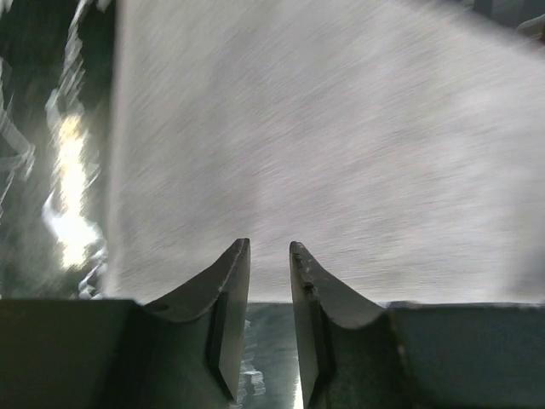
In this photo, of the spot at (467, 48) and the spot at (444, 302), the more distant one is the spot at (444, 302).
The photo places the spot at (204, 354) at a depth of 6.6 cm.
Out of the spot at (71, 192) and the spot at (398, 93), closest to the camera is the spot at (71, 192).
